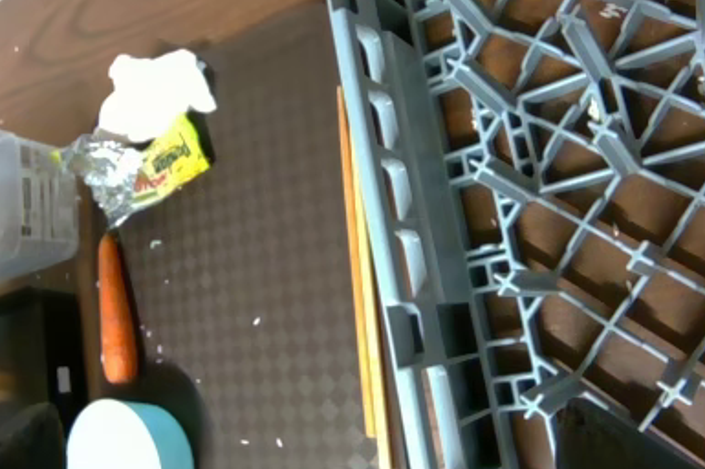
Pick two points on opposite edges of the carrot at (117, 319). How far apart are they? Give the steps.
Real span ~ 12.7 cm
Edges: (114, 240), (120, 381)
Apparent span = sqrt((120 - 114)**2 + (381 - 240)**2) = 141 px
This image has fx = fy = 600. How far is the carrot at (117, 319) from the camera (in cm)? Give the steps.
Depth = focal length * real span / apparent span = 600 * 12.7 / 141 = 54.0 cm
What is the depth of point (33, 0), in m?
0.682
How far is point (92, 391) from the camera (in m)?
0.558
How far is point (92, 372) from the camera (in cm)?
56.1
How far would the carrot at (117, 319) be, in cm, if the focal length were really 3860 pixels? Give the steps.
Depth = focal length * real span / apparent span = 3860 * 12.7 / 141 = 347.7 cm
